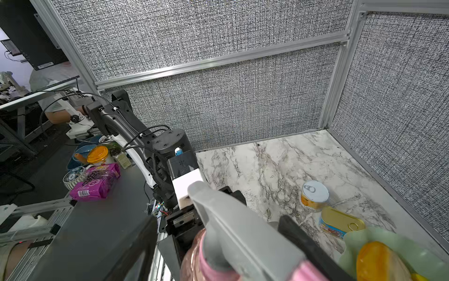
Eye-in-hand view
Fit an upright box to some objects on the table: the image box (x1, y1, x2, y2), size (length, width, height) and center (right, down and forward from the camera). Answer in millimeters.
round tin can: [301, 180, 329, 212], [75, 67, 62], [293, 175, 535] mm

